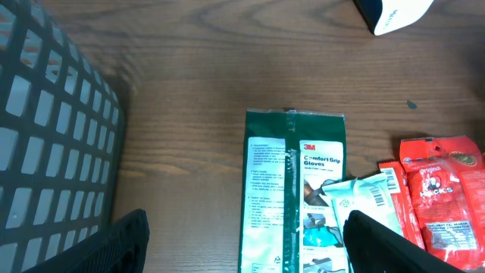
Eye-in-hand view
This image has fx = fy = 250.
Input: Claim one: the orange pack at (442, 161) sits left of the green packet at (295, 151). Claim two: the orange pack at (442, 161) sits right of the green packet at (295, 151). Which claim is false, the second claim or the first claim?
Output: the first claim
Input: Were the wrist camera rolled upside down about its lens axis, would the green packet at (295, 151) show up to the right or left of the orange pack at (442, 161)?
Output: right
